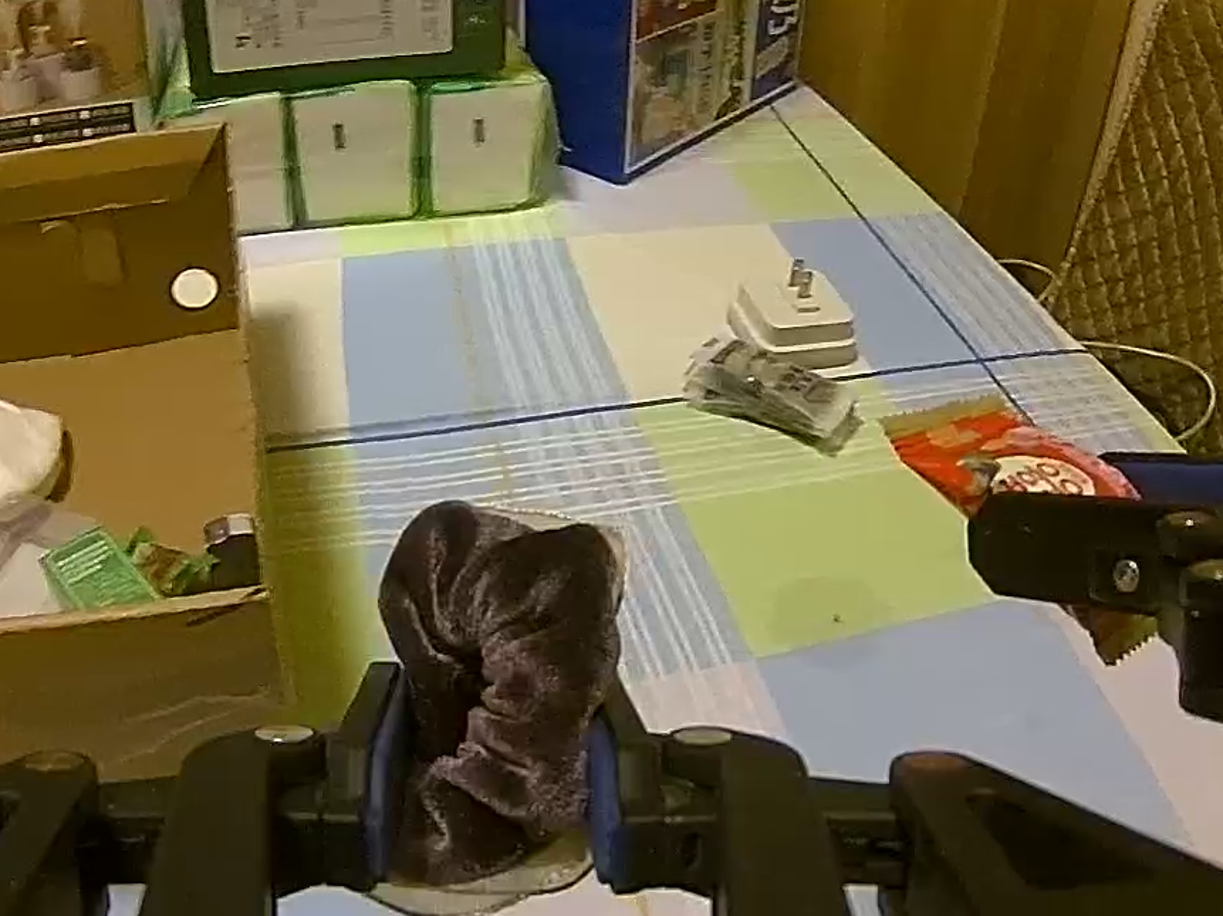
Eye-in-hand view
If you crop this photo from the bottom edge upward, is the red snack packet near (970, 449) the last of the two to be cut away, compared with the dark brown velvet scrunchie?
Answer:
yes
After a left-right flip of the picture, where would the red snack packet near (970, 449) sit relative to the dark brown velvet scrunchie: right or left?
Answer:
left
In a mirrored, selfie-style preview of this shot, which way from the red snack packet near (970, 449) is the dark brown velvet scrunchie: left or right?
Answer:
right
